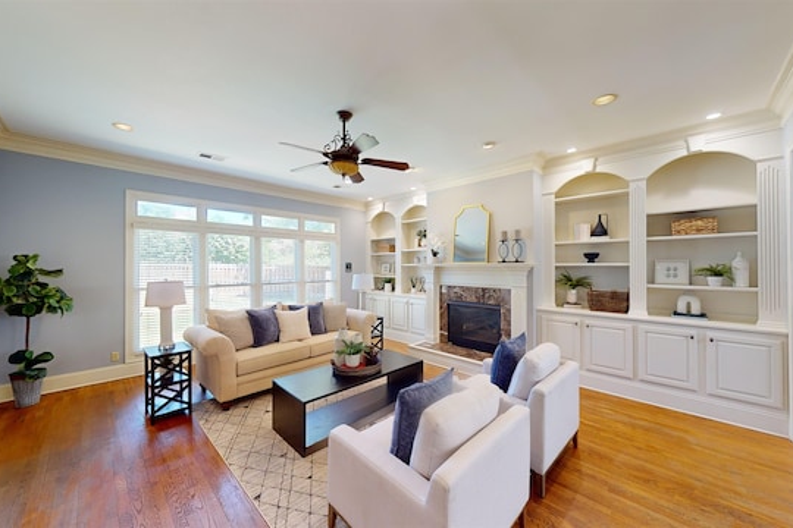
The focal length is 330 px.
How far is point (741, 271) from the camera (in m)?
3.18
